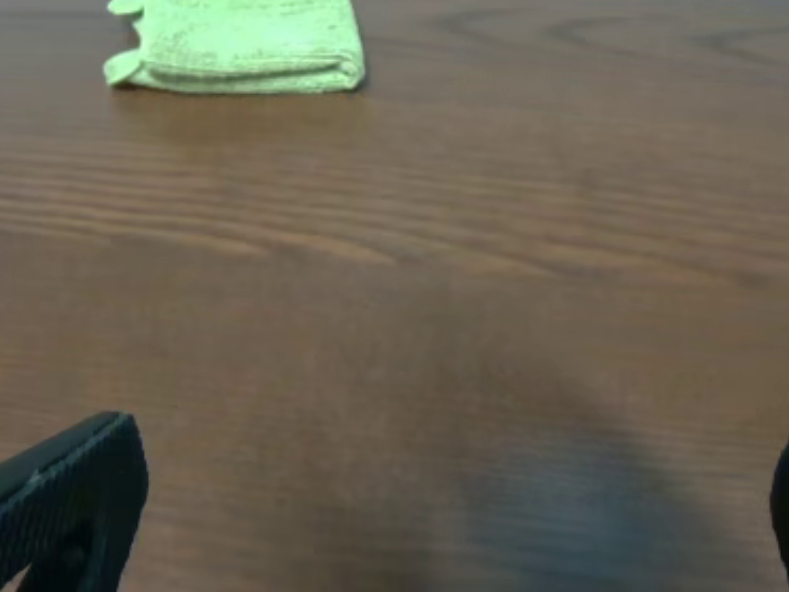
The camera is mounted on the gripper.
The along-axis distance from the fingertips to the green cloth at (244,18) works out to 375 mm.
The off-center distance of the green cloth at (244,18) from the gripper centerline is 133 mm left.
